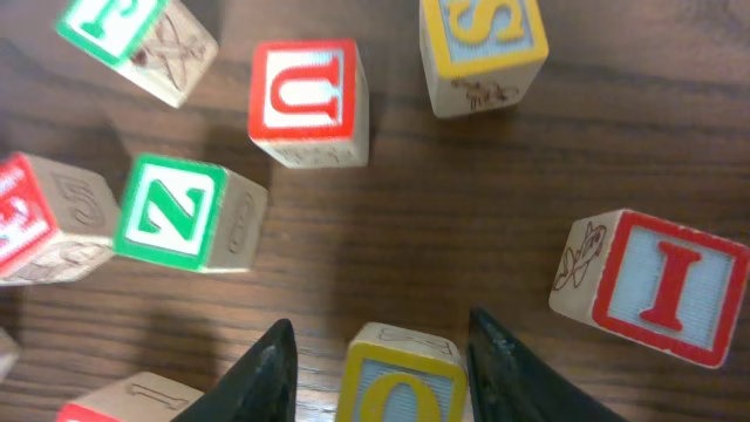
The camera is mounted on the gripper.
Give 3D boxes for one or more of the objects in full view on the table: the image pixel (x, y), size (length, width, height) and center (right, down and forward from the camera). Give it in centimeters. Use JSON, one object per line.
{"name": "green letter block", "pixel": [190, 216], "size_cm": [3.1, 2.9, 3.0], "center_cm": [-5.5, 0.2, 12.0]}
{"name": "red letter block", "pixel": [309, 100], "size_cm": [3.2, 3.1, 3.1], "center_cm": [-1.8, -3.1, 12.0]}

